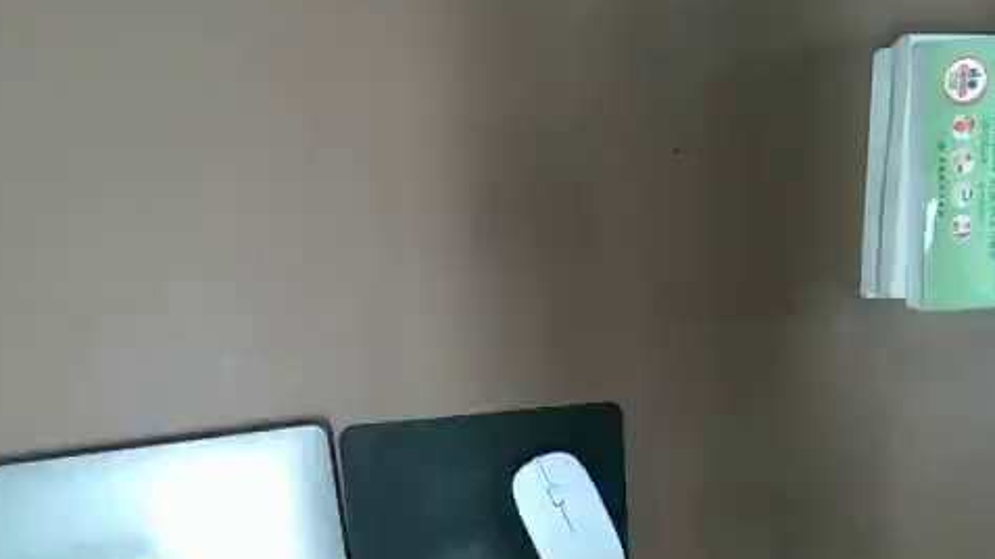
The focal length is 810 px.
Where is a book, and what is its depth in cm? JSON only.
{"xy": [966, 232], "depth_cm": 53.6}
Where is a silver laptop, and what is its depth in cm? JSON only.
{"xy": [205, 537], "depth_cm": 59.2}
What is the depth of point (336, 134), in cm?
55.7
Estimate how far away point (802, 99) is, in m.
0.563
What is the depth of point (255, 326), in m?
0.576
